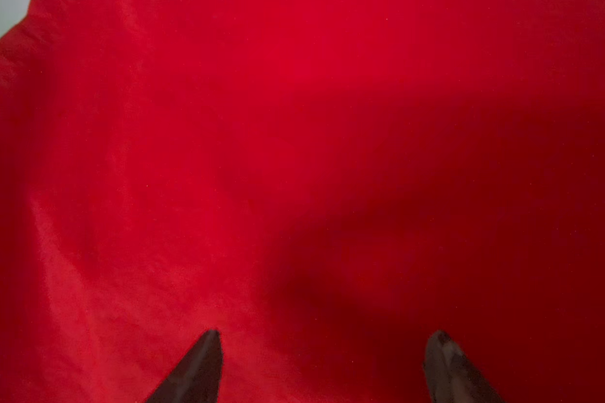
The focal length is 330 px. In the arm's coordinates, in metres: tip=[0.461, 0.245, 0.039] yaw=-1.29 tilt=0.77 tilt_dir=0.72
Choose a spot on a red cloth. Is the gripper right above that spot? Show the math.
Red cloth: at (333, 120)
Where the gripper would land: (337, 332)
Gap right in the picture ~ 0.000 m
Gap up in the picture ~ 0.068 m
Picture right, in the arm's axes = (cos(yaw), sin(yaw)) = (cos(-1.29), sin(-1.29)) = (0.277, -0.961)
Picture up, in the arm's axes = (-sin(yaw), cos(yaw)) = (0.961, 0.277)
Move = gap right * picture right + gap up * picture up = 0.000 * (0.277, -0.961) + 0.068 * (0.961, 0.277) = (0.065, 0.019) m
Target = tip + move = (0.461, 0.245) + (0.065, 0.019) = (0.526, 0.264) m
Distance to move = sqrt(0.065**2 + 0.019**2) = 0.068 m
Lined up (within 0.02 m)? 0.068 >= 0.02, so no
